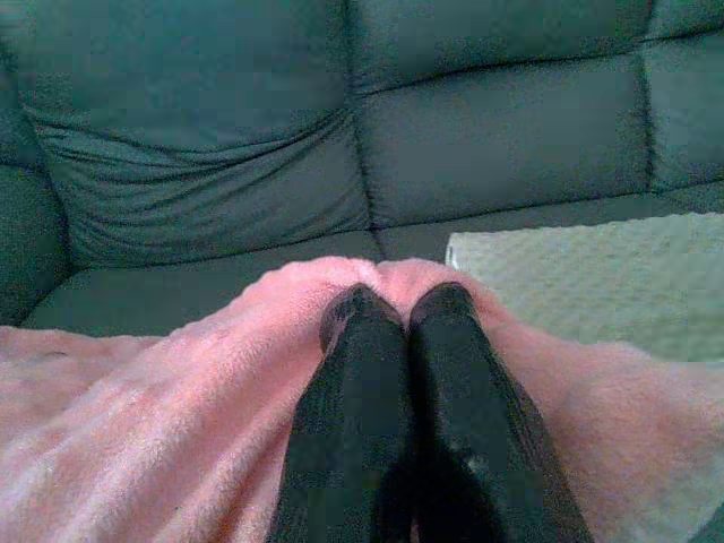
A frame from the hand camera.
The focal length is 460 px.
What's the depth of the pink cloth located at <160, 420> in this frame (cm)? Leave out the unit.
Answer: 8.3
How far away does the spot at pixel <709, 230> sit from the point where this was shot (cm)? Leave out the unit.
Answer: 57.0
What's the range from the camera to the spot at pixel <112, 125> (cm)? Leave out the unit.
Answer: 65.9
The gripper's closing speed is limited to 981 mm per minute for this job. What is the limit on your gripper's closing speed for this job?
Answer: 981 mm per minute
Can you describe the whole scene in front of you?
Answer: I see my two dark gripper fingers reaching over a fluffy pink cloth. Behind it is a dark grey-green padded sofa with seams and some wrinkles on the left. On the right there is a pale item with a bumpy-looking surface.
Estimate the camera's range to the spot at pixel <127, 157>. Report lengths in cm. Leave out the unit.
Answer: 67.4
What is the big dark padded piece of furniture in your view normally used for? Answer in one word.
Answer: Sitting
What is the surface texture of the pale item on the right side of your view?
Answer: Bumpy, with a dimpled look
